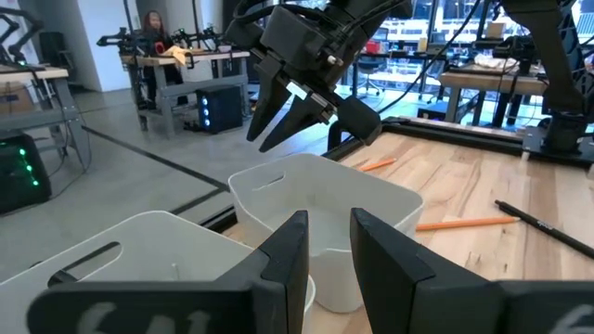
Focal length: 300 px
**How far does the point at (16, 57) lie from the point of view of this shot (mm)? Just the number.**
2060

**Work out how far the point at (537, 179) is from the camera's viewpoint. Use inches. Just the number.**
20.9

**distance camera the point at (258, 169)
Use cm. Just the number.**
38.4

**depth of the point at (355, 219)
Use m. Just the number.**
0.097

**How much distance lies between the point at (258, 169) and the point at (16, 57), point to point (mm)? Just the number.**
2656

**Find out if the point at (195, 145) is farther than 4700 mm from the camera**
nope

